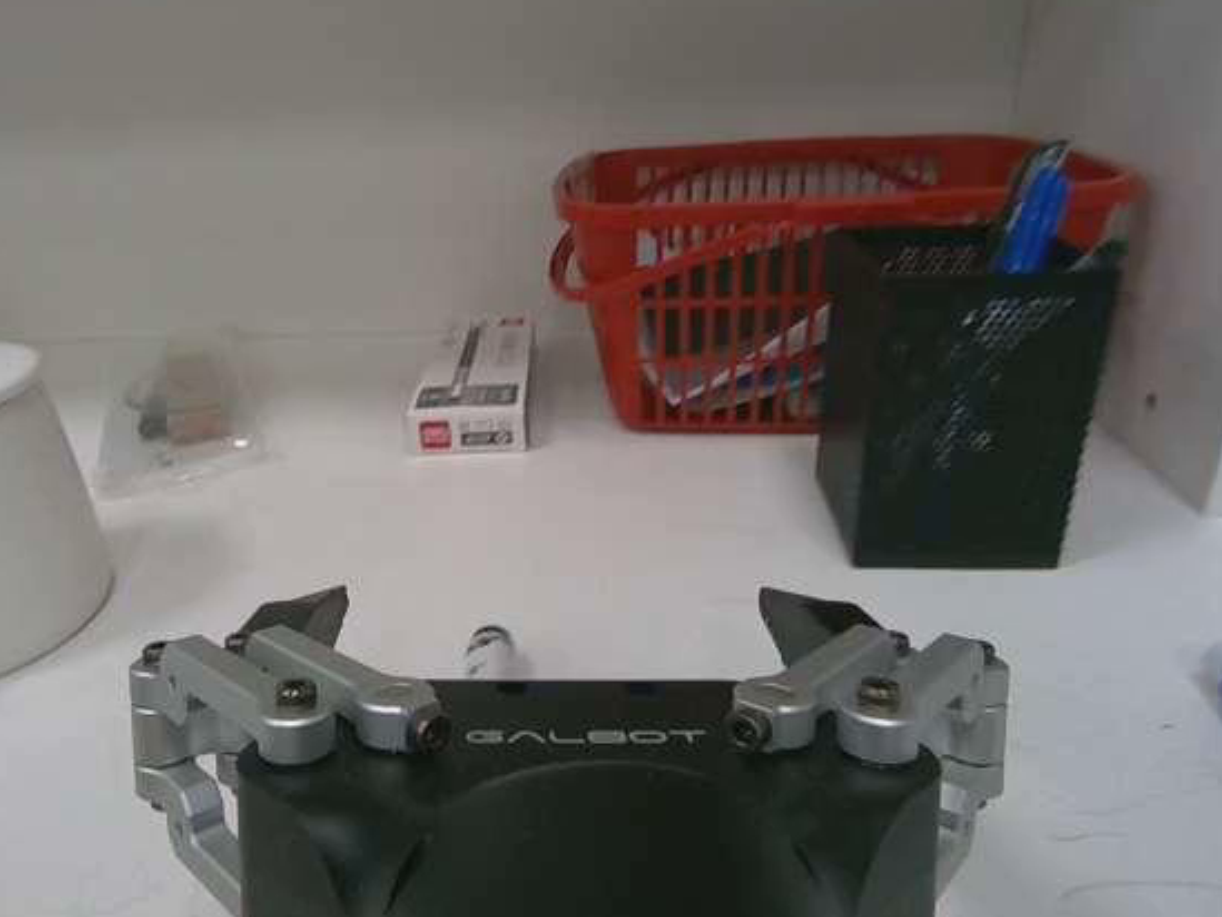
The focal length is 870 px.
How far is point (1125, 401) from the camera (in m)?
0.38
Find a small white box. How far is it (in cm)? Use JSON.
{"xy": [470, 397], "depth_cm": 43.0}
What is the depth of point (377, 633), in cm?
30.2
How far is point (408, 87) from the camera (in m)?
0.53
